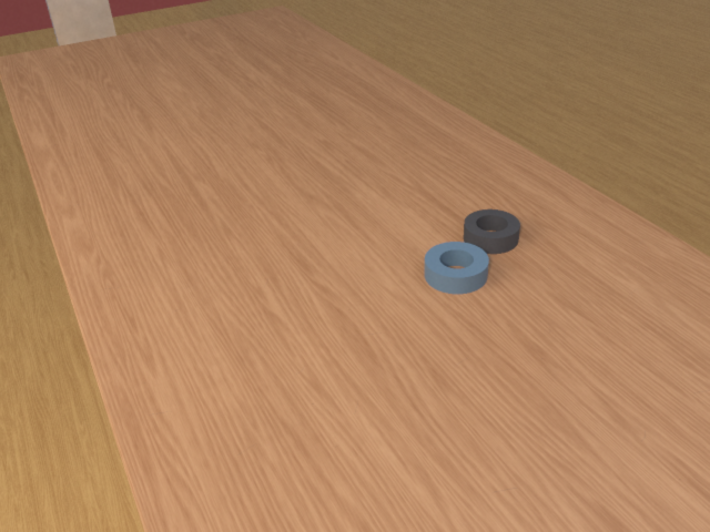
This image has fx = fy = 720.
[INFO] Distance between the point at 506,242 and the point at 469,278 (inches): 3.1 in
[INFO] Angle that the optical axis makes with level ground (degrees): 35°
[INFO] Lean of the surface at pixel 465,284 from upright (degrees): 0°
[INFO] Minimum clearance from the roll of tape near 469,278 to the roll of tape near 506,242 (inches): 0.7 in
